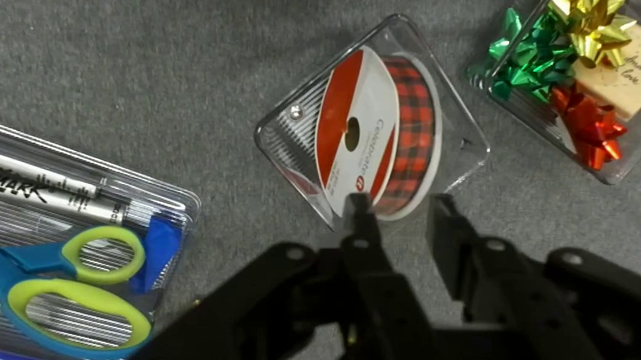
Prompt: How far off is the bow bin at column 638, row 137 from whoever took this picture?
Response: About 0.286 metres

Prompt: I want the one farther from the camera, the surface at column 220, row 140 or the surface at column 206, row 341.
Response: The surface at column 220, row 140

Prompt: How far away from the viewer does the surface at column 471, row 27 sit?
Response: About 0.305 metres

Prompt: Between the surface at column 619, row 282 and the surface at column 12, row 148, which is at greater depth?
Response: The surface at column 12, row 148

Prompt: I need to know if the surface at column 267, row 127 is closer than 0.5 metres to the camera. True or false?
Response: True

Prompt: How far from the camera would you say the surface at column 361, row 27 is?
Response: About 0.294 metres

